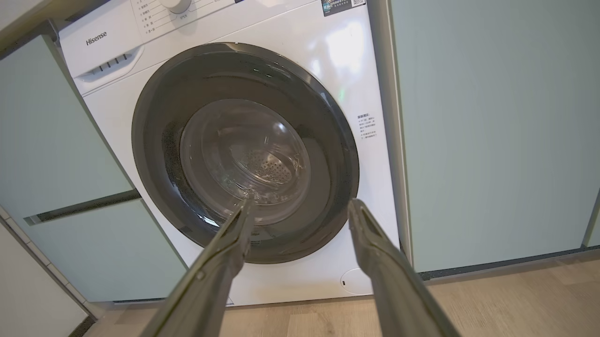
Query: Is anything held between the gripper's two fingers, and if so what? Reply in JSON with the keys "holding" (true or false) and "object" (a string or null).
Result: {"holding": false, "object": null}
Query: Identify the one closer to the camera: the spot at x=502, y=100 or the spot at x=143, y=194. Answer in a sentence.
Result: Of the spot at x=502, y=100 and the spot at x=143, y=194, the one in front from the camera's view is the spot at x=502, y=100.
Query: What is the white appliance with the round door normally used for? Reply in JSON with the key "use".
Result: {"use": "washing clothes"}
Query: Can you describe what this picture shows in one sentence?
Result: Two gripper fingers point toward a white front-loading washing machine with a dark round door, set between pale blue-green cabinets on a light wood-look floor.
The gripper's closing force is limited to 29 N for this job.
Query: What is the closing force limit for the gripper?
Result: 29 N
